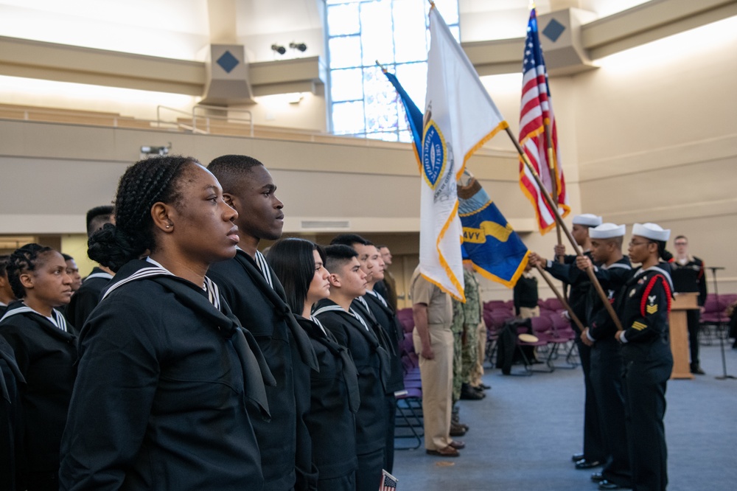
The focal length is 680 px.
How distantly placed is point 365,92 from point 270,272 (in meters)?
17.6

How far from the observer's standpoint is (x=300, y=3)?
62.2 feet

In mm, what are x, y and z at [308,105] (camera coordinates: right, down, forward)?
(-1670, -3884, 18922)

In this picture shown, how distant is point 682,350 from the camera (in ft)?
28.2

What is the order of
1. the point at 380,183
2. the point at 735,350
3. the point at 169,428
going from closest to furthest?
1. the point at 169,428
2. the point at 735,350
3. the point at 380,183

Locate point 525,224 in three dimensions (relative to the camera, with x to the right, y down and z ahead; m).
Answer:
(3.82, -0.51, 16.50)

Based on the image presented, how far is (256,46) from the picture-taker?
18859 millimetres

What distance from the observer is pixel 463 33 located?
59.5 ft

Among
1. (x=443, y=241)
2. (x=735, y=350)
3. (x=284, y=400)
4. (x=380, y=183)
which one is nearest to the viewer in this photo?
(x=284, y=400)

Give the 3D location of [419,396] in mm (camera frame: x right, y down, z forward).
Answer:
(432, 1271, 5738)

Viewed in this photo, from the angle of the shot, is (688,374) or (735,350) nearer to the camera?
(688,374)

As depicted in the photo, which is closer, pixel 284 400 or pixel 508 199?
pixel 284 400

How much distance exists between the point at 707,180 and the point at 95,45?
15103 millimetres

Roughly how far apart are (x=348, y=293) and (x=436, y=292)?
2411 millimetres

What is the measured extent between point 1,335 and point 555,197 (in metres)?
4.26

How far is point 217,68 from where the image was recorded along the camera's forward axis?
705 inches

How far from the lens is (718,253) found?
48.9ft

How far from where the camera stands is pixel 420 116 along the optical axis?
5.51 m

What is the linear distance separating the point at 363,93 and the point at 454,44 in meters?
14.5

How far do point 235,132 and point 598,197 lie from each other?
8958 mm

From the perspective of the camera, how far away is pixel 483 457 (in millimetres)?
5184

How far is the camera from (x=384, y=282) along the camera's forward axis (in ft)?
21.4

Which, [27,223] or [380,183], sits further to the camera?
[380,183]
